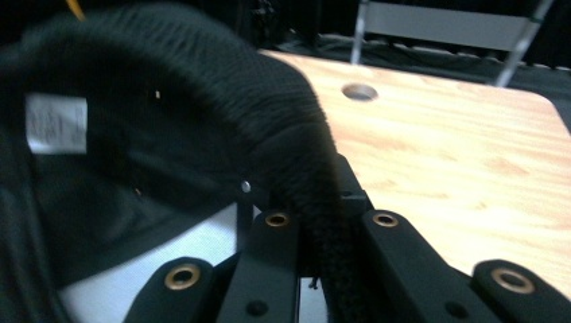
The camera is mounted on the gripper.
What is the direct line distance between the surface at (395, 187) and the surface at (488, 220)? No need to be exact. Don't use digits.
eight centimetres
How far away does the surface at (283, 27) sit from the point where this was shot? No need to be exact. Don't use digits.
two hundred one centimetres
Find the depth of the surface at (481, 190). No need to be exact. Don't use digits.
twenty-eight centimetres
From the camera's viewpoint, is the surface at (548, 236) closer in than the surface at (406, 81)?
yes
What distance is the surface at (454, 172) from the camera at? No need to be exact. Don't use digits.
thirty centimetres
